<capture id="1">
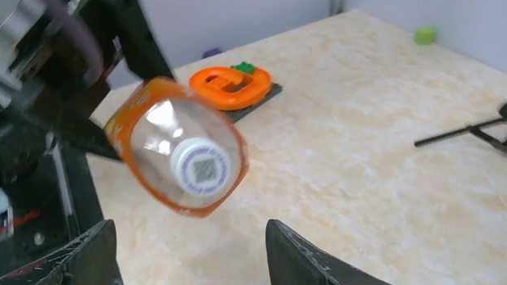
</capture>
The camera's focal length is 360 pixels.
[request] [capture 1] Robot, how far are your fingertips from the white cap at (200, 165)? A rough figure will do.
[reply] 40 millimeters.
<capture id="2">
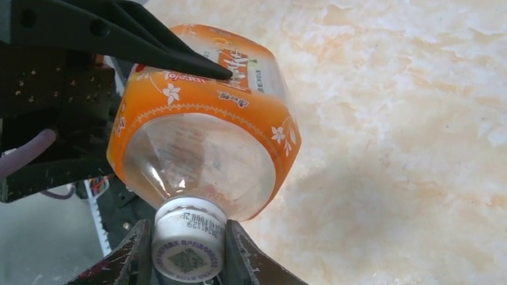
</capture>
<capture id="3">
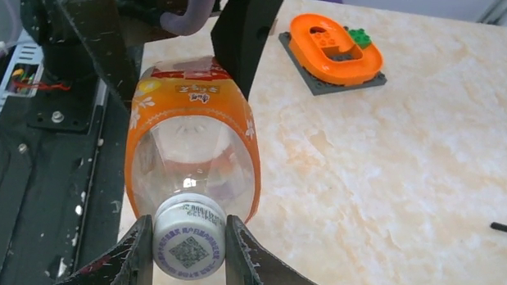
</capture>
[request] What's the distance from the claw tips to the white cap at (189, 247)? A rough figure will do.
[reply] 14 millimeters.
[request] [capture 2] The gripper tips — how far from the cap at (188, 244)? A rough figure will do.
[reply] 21 millimeters.
